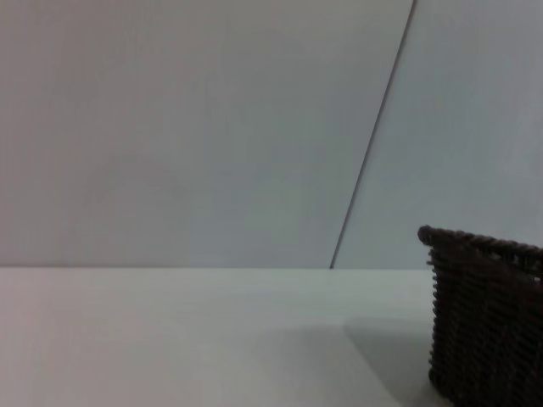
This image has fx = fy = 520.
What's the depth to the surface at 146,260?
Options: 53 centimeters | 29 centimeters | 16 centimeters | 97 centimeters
53 centimeters
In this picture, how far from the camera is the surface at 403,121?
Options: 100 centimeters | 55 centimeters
55 centimeters
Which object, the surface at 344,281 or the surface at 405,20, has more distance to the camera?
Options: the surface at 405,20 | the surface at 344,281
the surface at 344,281
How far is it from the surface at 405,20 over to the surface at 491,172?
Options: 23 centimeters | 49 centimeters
23 centimeters
